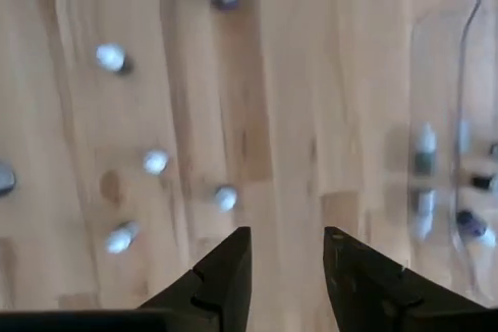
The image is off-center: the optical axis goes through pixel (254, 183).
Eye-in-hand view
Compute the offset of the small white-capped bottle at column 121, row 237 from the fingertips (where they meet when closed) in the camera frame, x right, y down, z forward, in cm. (-12.7, 2.8, 17.0)
